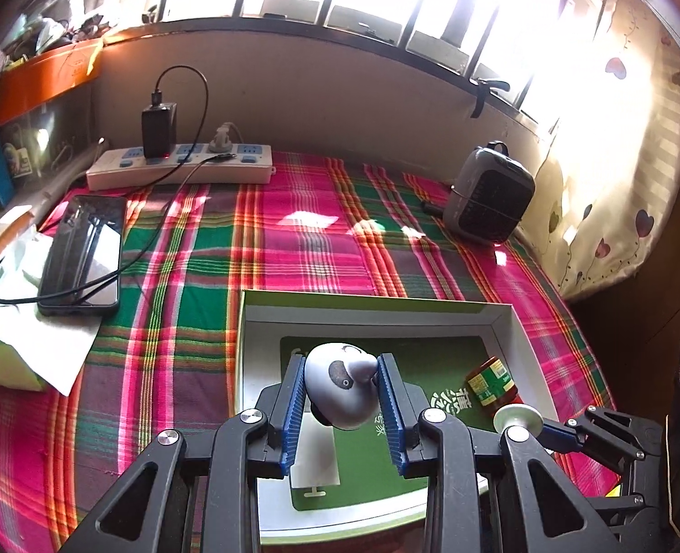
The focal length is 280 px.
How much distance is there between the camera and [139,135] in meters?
0.353

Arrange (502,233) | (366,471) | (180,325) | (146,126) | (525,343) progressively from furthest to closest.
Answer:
(502,233)
(146,126)
(525,343)
(180,325)
(366,471)

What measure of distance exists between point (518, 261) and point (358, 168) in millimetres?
308

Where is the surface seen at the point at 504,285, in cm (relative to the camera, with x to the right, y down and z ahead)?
(22.0, 1.0, 32.8)

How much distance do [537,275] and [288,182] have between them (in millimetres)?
422

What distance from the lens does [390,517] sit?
0.391 ft

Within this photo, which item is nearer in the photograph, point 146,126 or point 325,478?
point 325,478

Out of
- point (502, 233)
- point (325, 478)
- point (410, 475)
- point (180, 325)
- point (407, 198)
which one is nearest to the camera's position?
point (410, 475)

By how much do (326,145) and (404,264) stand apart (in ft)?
0.927

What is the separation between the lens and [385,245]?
1.004 ft

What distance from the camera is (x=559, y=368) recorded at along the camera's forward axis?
0.824ft

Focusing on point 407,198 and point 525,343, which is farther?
point 407,198

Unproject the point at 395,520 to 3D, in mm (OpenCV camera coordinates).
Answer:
(30, 130, 106)

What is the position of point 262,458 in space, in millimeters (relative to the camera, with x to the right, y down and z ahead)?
(-22, 50, 64)

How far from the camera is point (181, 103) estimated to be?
0.344 m

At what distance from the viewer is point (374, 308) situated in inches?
7.93

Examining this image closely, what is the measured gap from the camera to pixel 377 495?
5.13 inches

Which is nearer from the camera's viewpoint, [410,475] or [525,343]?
[410,475]

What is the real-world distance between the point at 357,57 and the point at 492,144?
250 millimetres

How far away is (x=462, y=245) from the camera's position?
361 millimetres

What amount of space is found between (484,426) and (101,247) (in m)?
0.356

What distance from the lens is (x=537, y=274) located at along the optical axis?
1.276 feet

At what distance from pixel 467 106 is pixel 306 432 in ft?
1.843
